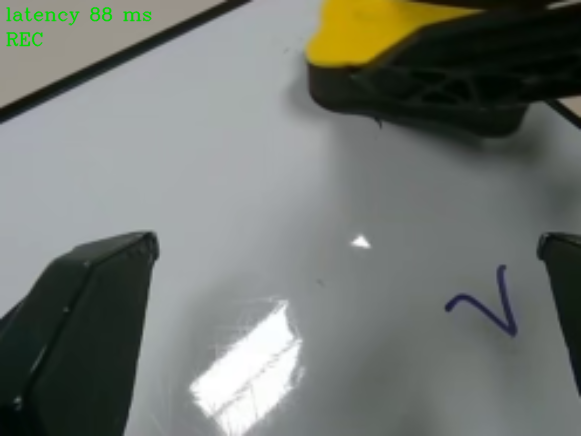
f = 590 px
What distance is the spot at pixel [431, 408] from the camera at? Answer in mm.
142 millimetres from the camera.
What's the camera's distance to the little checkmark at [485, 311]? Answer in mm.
About 160 millimetres.
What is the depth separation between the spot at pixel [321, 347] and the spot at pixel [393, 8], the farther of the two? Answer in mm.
Roughly 26 millimetres.
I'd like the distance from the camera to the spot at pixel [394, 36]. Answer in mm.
The depth is 164 millimetres.
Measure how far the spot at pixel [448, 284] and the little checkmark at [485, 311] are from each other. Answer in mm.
It comes to 12 millimetres.
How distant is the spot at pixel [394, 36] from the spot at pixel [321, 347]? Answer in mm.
My estimate is 88 millimetres.
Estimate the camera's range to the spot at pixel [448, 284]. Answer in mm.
162 millimetres.
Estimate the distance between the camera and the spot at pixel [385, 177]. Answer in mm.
I'd say 178 millimetres.
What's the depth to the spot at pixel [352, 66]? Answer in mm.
Looks like 161 millimetres.
